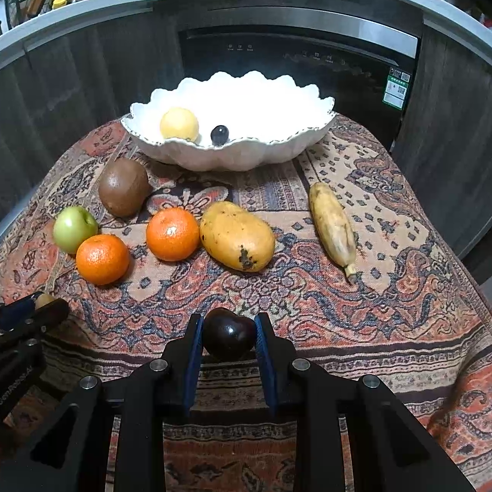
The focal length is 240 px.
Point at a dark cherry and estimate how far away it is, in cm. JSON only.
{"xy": [228, 333], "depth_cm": 10.4}
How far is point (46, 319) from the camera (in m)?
0.126
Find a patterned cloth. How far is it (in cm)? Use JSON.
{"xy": [415, 323], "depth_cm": 14.8}
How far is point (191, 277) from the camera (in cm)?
19.0
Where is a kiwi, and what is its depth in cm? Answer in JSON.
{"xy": [124, 188], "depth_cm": 20.7}
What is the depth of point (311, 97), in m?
0.279
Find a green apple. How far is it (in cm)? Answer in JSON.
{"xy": [75, 225], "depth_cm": 18.9}
